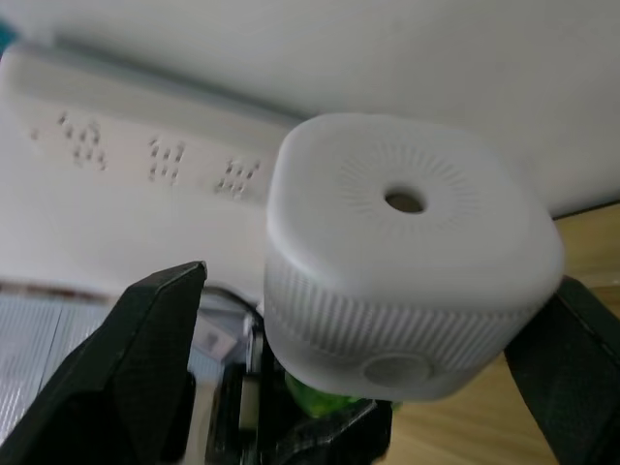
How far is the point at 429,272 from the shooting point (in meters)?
0.066

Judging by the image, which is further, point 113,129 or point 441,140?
point 113,129

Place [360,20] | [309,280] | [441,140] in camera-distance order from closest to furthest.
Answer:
[309,280] < [441,140] < [360,20]

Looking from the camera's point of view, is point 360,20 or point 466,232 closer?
point 466,232

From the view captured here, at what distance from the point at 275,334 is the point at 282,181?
0.112ft

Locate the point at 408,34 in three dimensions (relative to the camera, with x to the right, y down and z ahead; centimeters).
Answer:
(4.0, -8.0, 15.3)

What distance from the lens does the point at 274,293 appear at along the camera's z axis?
0.251 ft

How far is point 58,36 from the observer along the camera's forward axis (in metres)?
0.163

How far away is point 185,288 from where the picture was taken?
82mm

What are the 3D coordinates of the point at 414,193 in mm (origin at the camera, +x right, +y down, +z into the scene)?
(21, -8, 79)

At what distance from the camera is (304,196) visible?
7.2 centimetres

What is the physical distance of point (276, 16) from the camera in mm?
149

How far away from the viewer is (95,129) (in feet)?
0.605

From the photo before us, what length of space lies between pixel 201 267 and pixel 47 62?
0.453ft

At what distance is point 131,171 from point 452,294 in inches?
8.28

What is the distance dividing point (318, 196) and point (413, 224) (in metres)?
0.019

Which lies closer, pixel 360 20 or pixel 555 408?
pixel 555 408

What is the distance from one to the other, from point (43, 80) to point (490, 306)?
195 millimetres

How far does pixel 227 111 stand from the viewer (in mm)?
191

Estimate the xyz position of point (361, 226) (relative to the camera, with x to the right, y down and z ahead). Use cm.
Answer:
(0.9, -0.1, 6.9)

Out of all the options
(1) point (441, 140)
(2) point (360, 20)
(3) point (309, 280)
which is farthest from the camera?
(2) point (360, 20)

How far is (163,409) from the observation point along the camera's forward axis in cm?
7.0
